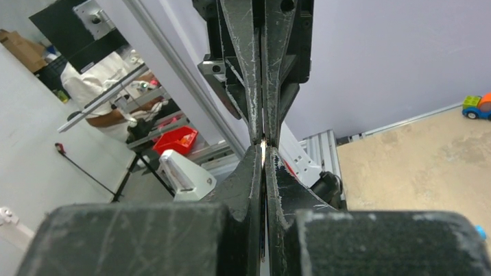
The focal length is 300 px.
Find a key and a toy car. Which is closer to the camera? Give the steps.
Key: at (264, 144), depth: about 14.5 cm
Toy car: at (488, 106), depth: about 69.7 cm
Depths: 14.5 < 69.7
Closer to the camera: key
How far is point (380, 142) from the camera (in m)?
0.826
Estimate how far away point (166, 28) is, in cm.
79.7
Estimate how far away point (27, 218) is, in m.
2.099
